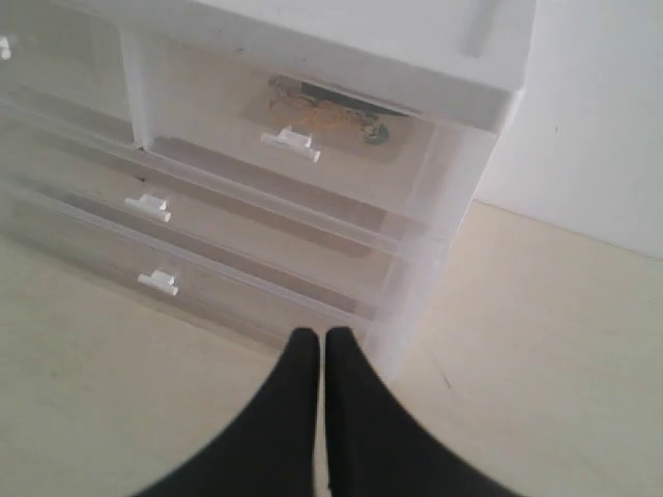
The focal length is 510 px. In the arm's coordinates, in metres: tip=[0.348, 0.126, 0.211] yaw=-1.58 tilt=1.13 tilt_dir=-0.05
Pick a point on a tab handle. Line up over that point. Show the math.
Tab handle: pixel (291, 143)
Spot straight below the gripper: below the image
Error right in the image ~ -0.014 m
Error up in the image ~ 0.155 m
Image right, in the arm's axes = (cos(yaw), sin(yaw)) = (cos(-1.58), sin(-1.58)) = (-0.009, -1.000)
Image up, in the arm's axes = (-sin(yaw), cos(yaw)) = (1.000, -0.009)
Move = error right * image right + error up * image up = -0.014 * (-0.009, -1.000) + 0.155 * (1.000, -0.009) = (0.155, 0.013) m
Goal = tip + move = (0.348, 0.126) + (0.155, 0.013) = (0.503, 0.139) m
Distance to move = sqrt(0.155**2 + 0.013**2) = 0.156 m
Lined up to begin with (within 0.02 m)? 0.156 >= 0.02, so no
